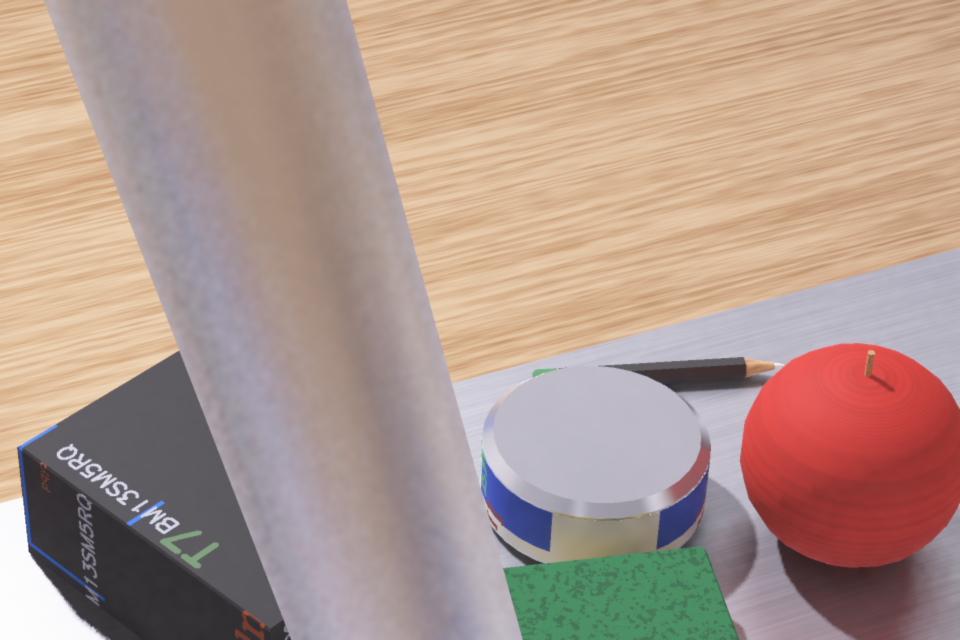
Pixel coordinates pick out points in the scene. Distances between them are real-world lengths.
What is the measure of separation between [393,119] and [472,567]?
1.947 m

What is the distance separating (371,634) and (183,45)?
0.167 m

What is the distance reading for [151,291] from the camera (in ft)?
7.405

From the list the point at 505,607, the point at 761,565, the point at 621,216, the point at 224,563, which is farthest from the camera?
the point at 621,216

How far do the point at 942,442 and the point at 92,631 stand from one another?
12.14 inches

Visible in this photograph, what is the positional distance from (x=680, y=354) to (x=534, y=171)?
4.552ft

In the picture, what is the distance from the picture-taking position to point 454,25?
2.615m

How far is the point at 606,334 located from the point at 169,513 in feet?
4.491

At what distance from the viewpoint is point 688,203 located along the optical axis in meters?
2.386

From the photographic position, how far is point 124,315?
222.9cm

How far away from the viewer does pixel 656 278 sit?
7.530 feet

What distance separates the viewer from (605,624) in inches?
34.83

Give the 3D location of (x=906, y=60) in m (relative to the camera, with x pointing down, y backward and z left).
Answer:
(-0.262, -2.591, -0.431)

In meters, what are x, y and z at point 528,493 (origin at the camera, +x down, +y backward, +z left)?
(0.063, -0.924, -0.017)

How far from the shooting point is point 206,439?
0.910 metres

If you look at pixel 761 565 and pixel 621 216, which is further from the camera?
pixel 621 216

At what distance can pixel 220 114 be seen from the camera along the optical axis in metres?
0.436

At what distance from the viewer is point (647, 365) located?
102.1cm

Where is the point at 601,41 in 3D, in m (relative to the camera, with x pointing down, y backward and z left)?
(-0.283, -2.601, -0.123)

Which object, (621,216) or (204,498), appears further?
(621,216)

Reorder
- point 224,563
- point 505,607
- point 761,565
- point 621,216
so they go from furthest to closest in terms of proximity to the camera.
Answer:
point 621,216, point 761,565, point 224,563, point 505,607

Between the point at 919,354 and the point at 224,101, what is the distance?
2.141 ft
